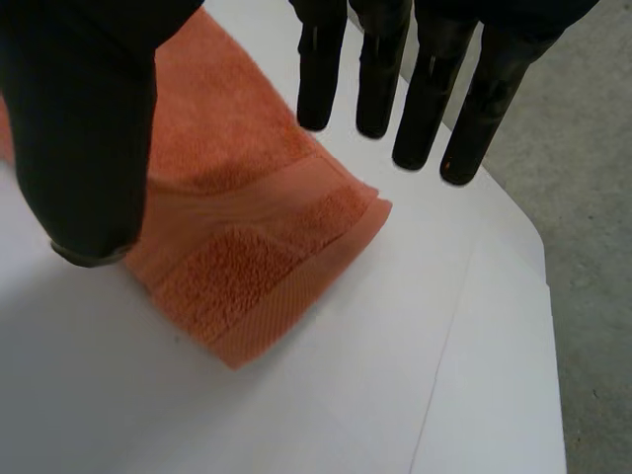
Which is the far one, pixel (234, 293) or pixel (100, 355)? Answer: Pixel (234, 293).
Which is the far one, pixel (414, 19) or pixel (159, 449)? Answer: Pixel (414, 19).
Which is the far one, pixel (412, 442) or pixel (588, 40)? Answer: Pixel (588, 40).
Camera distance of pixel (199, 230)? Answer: 7.2 inches.
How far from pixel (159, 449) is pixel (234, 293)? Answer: 2.6 inches.
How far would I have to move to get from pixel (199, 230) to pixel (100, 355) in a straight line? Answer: 2.7 inches.
